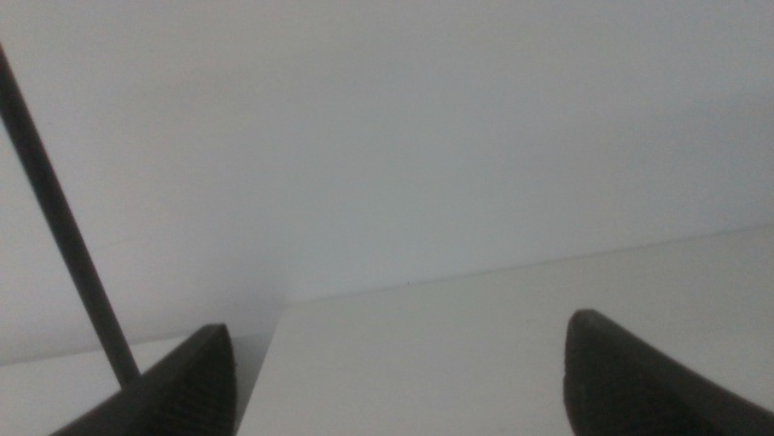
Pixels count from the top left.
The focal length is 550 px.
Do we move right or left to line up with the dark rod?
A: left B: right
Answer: A
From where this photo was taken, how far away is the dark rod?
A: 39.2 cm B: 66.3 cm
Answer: A
